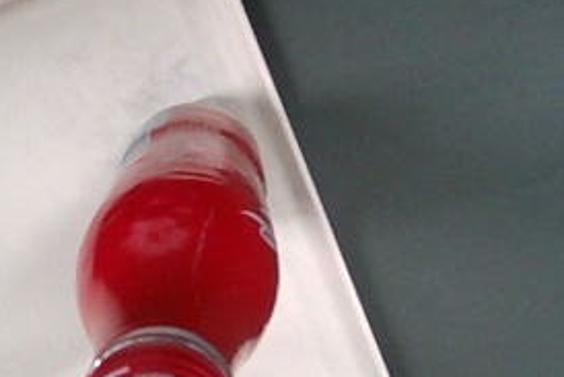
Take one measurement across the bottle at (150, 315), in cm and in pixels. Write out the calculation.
True size ~ 4.5 cm
Opposite edges: (81, 313), (268, 319)
Apparent size = sqrt((268 - 81)**2 + (319 - 313)**2) = 187 px
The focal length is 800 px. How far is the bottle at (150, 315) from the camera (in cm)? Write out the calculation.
Depth = focal length * true size / apparent size = 800 * 4.5 / 187 = 19.3 cm
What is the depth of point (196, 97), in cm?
30.5
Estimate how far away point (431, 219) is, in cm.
31.1
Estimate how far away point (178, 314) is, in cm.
16.8
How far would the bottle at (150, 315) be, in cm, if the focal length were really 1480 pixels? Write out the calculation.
Depth = focal length * true size / apparent size = 1480 * 4.5 / 187 = 35.6 cm
